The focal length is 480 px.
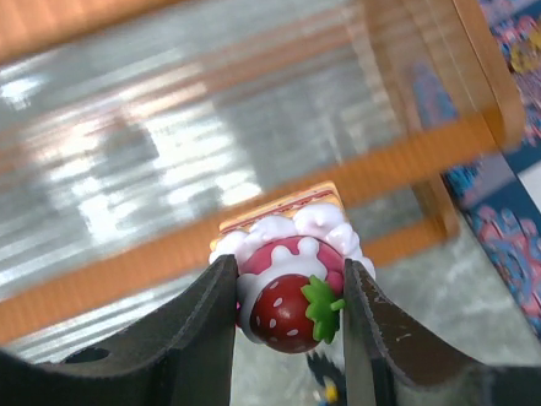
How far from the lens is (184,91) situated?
0.38m

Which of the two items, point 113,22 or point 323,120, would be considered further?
point 323,120

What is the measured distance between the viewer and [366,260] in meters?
0.16

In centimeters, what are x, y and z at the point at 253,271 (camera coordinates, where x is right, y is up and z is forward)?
(-0.5, -2.1, 14.5)

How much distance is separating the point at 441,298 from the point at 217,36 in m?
0.27

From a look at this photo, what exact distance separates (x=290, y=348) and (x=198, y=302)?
0.04 metres

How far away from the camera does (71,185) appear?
383mm

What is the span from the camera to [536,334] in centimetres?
34.8

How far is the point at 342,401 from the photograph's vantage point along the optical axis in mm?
312

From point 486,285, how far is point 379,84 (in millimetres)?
178

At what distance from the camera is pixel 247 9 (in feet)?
1.27

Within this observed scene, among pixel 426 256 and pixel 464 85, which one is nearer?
pixel 464 85

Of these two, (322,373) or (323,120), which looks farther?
(323,120)

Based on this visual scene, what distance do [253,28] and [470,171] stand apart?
204mm

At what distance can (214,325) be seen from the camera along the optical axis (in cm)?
10.5

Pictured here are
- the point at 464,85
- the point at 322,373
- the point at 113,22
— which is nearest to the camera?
the point at 113,22

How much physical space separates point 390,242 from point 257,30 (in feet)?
0.64

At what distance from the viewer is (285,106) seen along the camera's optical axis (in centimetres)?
37.7

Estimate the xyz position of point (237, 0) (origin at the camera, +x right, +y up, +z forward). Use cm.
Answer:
(-2.6, 16.2, 38.9)

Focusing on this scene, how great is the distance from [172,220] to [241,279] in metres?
0.24

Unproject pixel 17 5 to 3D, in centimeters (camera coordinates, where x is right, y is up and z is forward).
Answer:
(-4.3, 3.4, 8.7)

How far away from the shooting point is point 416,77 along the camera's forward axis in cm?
27.6

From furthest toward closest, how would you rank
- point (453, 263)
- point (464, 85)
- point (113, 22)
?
point (453, 263)
point (464, 85)
point (113, 22)
